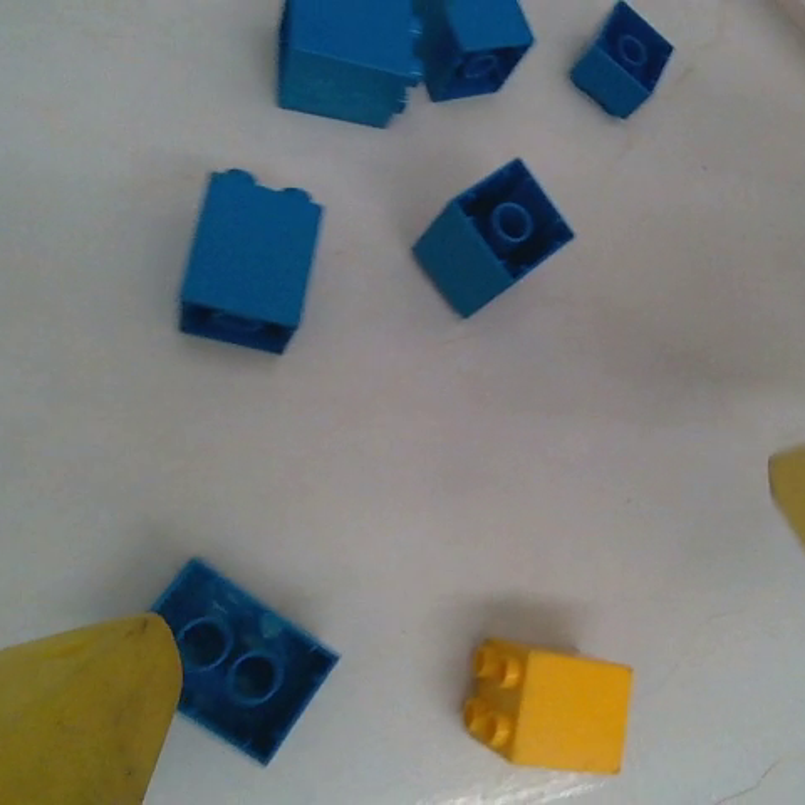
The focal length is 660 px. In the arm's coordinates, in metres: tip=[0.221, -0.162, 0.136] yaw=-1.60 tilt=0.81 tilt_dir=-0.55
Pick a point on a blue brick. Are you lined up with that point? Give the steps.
Blue brick: at (255, 669)
Where the gripper would land if lowered straight down: (319, 599)
Offset right in the image ≈ -0.021 m
Offset up in the image ≈ -0.016 m
Image right, in the arm's axes = (cos(yaw), sin(yaw)) = (cos(-1.60), sin(-1.60)) = (-0.029, -1.000)
Image up, in the arm's axes = (-sin(yaw), cos(yaw)) = (1.000, -0.029)
Move = offset right × image right + offset up × image up = -0.021 × (-0.029, -1.000) + (-0.016) × (1.000, -0.029) = (-0.015, 0.021) m
Goal = tip + move = (0.221, -0.162) + (-0.015, 0.021) = (0.206, -0.141) m
Distance to move = √((-0.015)² + 0.021²) = 0.026 m
Lined up (within 0.02 m)? 0.026 ≥ 0.02, so no
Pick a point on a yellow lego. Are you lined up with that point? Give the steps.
Yellow lego: at (544, 708)
Where the gripper would land if lowered straight down: (319, 599)
Offset right in the image ≈ 0.060 m
Offset up in the image ≈ -0.031 m
Image right, in the arm's axes = (cos(yaw), sin(yaw)) = (cos(-1.60), sin(-1.60)) = (-0.029, -1.000)
Image up, in the arm's axes = (-sin(yaw), cos(yaw)) = (1.000, -0.029)
Move = offset right × image right + offset up × image up = 0.060 × (-0.029, -1.000) + (-0.031) × (1.000, -0.029) = (-0.033, -0.059) m
Goal = tip + move = (0.221, -0.162) + (-0.033, -0.059) = (0.188, -0.221) m
Distance to move = √((-0.033)² + (-0.059)²) = 0.068 m
Lined up (within 0.02 m)? 0.068 ≥ 0.02, so no
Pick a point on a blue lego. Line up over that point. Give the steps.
Blue lego: at (498, 227)
Where the gripper would land if lowered straight down: (319, 599)
Offset right in the image ≈ 0.040 m
Offset up in the image ≈ 0.111 m
Image right, in the arm's axes = (cos(yaw), sin(yaw)) = (cos(-1.60), sin(-1.60)) = (-0.029, -1.000)
Image up, in the arm's axes = (-sin(yaw), cos(yaw)) = (1.000, -0.029)
Move = offset right × image right + offset up × image up = 0.040 × (-0.029, -1.000) + 0.111 × (1.000, -0.029) = (0.110, -0.043) m
Goal = tip + move = (0.221, -0.162) + (0.110, -0.043) = (0.331, -0.205) m
Distance to move = √(0.110² + (-0.043)²) = 0.118 m
Lined up before the move (within 0.02 m)? 0.118 ≥ 0.02, so no
